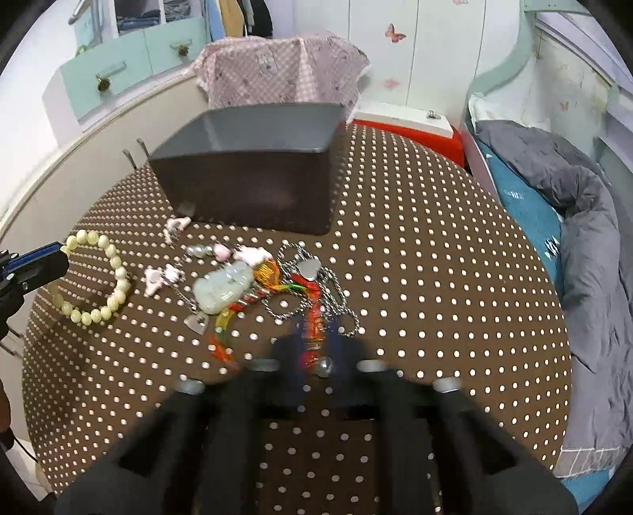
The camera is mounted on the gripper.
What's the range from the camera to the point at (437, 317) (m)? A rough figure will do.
0.13 metres
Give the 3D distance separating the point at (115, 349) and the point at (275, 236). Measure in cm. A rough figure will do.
15 centimetres
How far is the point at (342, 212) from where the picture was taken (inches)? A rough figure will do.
8 inches
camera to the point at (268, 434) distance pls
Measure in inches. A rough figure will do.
4 inches
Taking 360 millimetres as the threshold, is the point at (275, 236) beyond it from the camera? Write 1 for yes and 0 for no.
0
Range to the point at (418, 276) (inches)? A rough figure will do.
6 inches
